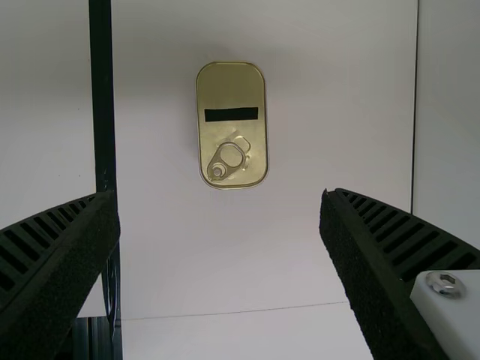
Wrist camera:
What is the longest dimension of the tin at (x=233, y=124)? (in inches) Just the number. -> 4.0
Grasp planning: width of the tin at (x=233, y=124)? (in inches) Just the number. -> 2.2
